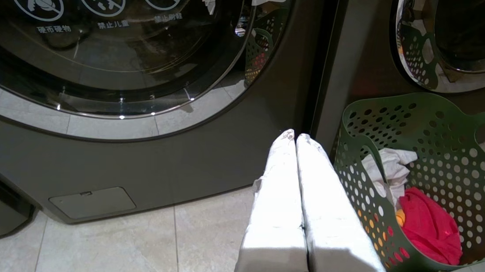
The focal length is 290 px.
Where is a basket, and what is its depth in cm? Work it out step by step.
Location: (428, 128)
Opposite edges: (412, 93), (463, 266)
Span in the image = sqrt((463 - 412)^2 + (266 - 93)^2) = 180 px
Actual span: about 39.6 cm
Distance from the camera = focal length * actual span / span in the image = 290 * 39.6 / 180 = 63.8 cm
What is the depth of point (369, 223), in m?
0.563
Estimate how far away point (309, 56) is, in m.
0.561
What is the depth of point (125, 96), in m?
0.504
